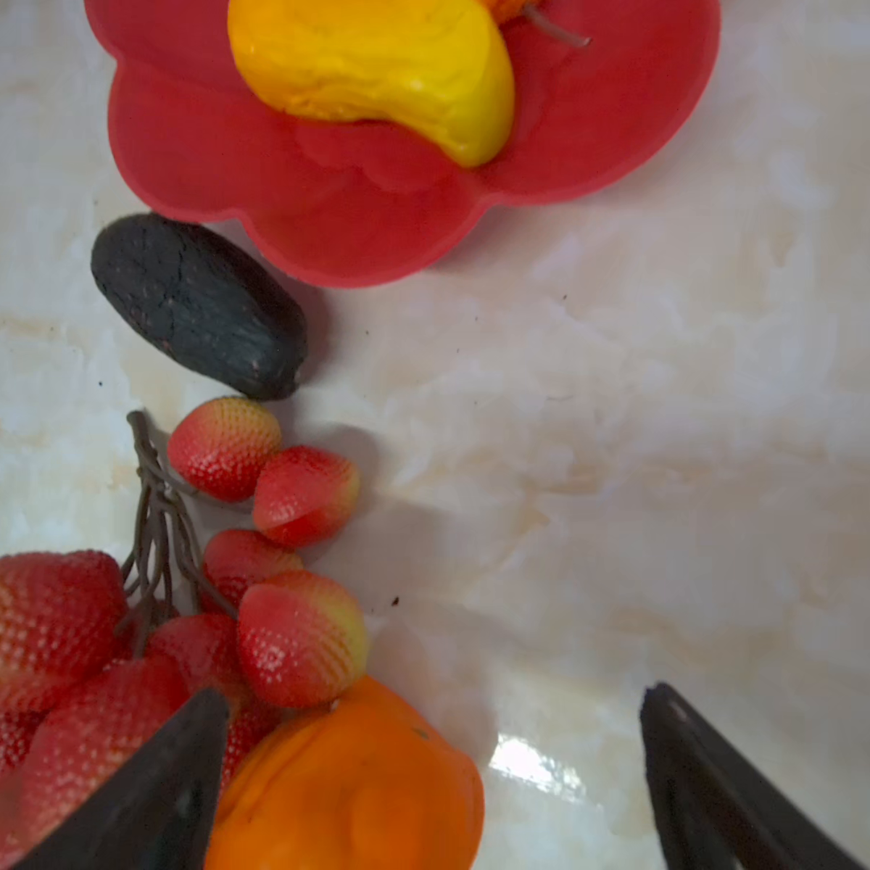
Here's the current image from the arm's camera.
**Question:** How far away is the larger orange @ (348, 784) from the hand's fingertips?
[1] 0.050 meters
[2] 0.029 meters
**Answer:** [1]

